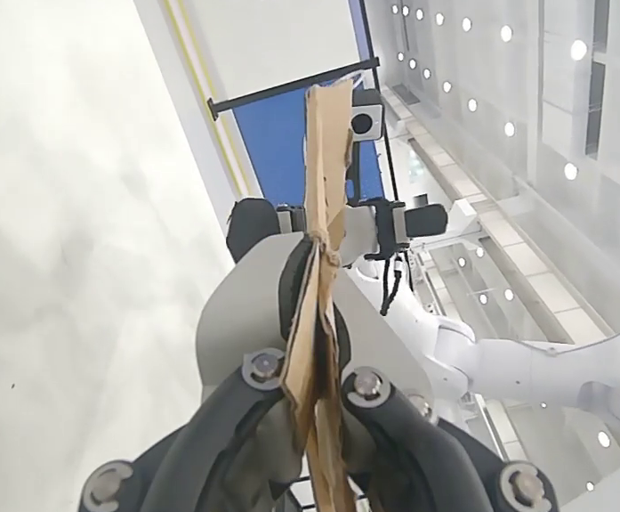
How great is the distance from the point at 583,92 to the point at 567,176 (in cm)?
108.5

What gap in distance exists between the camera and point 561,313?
215.45 inches

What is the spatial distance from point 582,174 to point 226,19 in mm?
4765

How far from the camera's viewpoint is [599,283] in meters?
5.299

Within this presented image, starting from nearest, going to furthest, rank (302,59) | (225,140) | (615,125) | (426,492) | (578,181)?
(426,492) → (302,59) → (225,140) → (615,125) → (578,181)

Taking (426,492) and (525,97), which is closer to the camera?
(426,492)

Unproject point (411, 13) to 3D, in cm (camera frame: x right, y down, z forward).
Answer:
(175.7, -419.6, 738.7)

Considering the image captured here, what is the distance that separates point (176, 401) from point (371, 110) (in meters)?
0.314

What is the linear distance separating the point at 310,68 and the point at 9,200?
9.272ft

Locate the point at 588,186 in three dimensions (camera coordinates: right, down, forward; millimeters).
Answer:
(3503, -879, 5209)

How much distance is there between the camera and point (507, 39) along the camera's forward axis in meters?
5.859

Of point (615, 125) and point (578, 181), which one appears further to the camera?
point (578, 181)

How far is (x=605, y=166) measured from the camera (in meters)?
4.902

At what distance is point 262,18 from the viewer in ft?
8.734

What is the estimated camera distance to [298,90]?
2875mm

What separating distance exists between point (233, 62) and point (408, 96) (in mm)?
6101

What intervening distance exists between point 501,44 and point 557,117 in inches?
57.24

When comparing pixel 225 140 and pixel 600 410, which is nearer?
pixel 600 410

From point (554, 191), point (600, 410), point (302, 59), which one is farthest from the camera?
point (554, 191)

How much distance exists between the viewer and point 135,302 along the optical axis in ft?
1.206

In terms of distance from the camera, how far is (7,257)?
238 millimetres

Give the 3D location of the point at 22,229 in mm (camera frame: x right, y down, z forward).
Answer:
(-172, -16, 255)

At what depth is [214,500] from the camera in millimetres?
70
